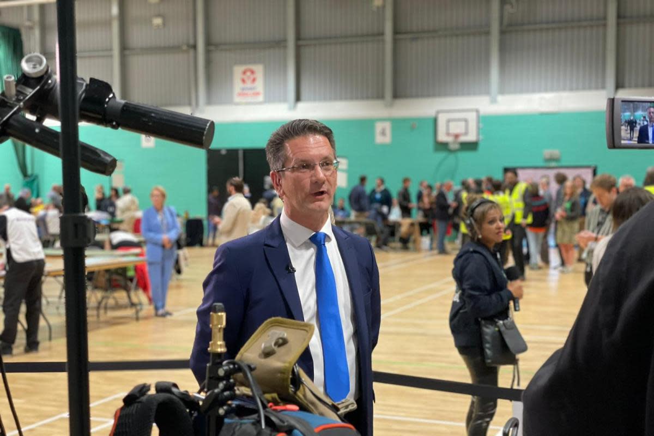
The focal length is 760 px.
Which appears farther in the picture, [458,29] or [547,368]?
[458,29]

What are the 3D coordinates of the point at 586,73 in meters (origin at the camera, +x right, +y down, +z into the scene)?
(6.81, -3.79, 20.00)

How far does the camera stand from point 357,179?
2241cm

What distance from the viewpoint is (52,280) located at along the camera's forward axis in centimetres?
1560

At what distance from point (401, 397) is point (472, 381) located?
1.81 meters

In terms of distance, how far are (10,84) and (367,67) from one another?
2096cm

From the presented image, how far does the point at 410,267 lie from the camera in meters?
15.8

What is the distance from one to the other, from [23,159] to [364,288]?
25030 millimetres

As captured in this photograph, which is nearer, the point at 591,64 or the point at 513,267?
the point at 513,267

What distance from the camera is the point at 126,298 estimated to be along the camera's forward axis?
12.2 meters

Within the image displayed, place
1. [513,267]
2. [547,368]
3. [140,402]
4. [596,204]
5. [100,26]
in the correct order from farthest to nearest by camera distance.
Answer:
[100,26], [596,204], [513,267], [140,402], [547,368]

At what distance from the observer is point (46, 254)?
1082 cm

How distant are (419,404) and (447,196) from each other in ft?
47.1

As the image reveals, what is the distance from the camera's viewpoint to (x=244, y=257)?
7.35 ft

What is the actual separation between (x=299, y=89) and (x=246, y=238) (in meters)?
20.9

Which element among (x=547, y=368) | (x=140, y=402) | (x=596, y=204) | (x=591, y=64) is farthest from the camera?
(x=591, y=64)

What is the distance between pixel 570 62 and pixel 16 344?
53.3 feet

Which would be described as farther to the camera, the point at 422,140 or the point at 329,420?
the point at 422,140

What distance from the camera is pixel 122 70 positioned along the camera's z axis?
79.6 feet

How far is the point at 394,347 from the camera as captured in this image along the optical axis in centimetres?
803

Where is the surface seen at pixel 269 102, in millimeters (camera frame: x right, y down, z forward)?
(-1740, -3488, 23094)

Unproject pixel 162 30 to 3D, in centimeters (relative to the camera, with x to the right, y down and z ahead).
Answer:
(-516, -588, 2395)

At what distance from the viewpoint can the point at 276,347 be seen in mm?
1444
